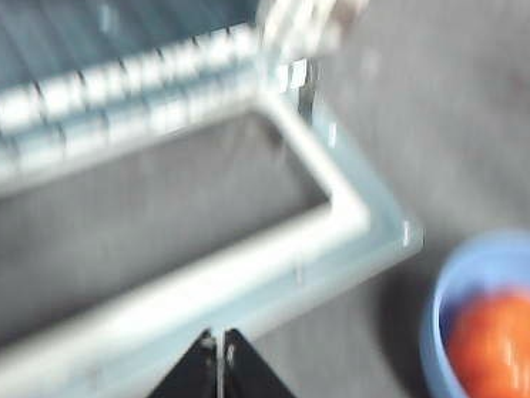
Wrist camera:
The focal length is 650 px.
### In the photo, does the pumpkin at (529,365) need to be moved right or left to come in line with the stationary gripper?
left

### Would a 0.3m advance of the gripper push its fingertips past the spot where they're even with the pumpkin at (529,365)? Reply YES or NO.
YES

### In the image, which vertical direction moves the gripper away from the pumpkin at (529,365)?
up

